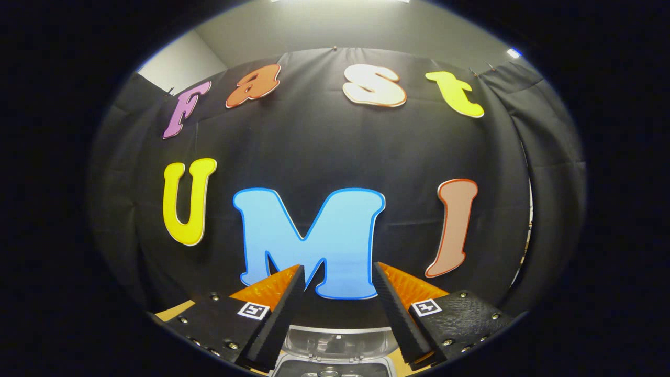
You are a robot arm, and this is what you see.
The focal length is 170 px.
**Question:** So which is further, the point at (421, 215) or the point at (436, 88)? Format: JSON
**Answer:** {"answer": "point at (436, 88)"}

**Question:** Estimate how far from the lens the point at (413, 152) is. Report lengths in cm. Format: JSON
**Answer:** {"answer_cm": 34.3}

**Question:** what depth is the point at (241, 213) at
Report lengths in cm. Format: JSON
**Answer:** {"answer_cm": 33.4}

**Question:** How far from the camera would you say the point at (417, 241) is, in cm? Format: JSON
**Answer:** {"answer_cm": 32.1}

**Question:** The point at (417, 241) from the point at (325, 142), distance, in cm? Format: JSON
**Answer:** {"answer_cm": 31.9}

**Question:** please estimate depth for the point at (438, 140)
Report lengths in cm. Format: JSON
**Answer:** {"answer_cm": 34.7}

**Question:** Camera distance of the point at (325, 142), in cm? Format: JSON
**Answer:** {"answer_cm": 35.5}

